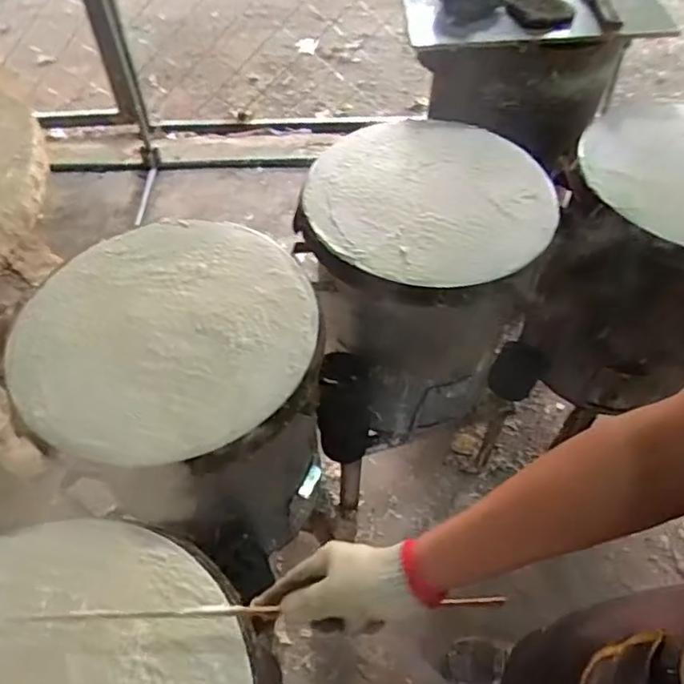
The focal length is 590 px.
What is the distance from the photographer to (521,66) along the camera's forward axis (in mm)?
1114

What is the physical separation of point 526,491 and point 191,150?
2.261 meters

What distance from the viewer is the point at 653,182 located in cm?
95.8

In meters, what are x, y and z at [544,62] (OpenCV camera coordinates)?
(0.385, -0.533, 1.113)

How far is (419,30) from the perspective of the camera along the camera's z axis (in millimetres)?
1106

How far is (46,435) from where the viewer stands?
2.205ft

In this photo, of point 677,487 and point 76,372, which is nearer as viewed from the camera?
point 677,487

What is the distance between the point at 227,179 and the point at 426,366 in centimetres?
155.5

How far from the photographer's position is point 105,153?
2.441 m

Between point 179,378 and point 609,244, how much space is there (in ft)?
1.875

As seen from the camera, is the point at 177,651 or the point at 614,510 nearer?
the point at 614,510

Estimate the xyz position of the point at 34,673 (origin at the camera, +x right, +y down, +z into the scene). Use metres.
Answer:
(-0.287, 0.308, 0.545)

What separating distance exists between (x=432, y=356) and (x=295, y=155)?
5.344 ft

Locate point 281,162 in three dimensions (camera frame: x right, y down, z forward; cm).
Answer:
(-24.5, -72.7, 237.4)

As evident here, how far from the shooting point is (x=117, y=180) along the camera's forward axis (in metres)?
2.121

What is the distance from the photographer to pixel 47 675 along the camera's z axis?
0.541 metres

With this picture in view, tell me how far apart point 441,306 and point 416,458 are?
81.2cm

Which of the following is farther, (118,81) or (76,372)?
(118,81)

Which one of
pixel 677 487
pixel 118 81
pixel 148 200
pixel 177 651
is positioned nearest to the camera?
pixel 677 487

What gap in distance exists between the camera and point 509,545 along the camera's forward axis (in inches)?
18.24

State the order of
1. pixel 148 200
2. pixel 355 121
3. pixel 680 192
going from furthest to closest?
pixel 355 121
pixel 148 200
pixel 680 192

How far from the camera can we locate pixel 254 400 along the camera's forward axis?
2.308ft

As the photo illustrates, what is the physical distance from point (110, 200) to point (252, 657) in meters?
1.840
